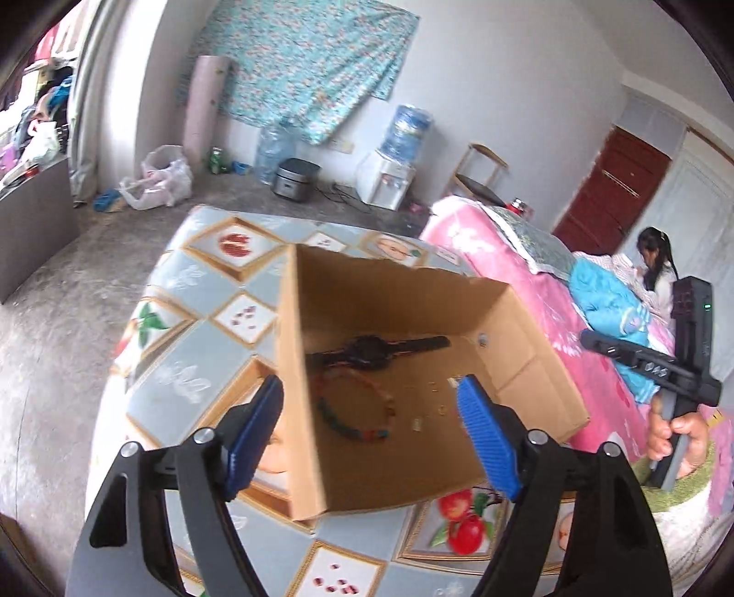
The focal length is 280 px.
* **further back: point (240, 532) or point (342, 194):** Point (342, 194)
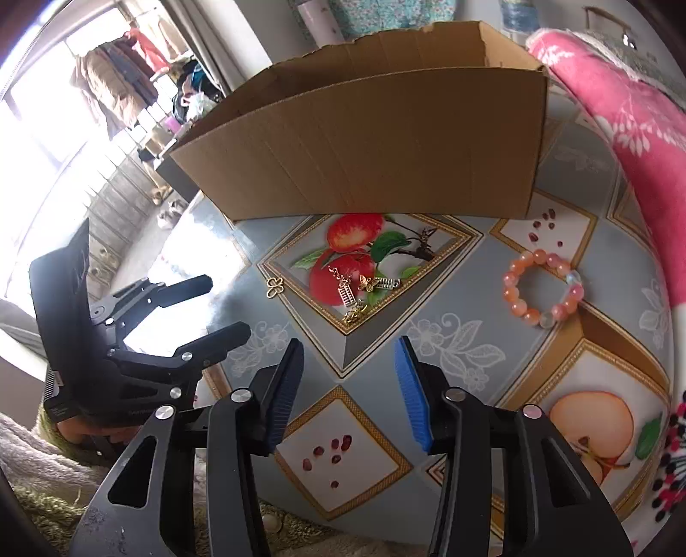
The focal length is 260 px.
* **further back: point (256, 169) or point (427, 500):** Point (256, 169)
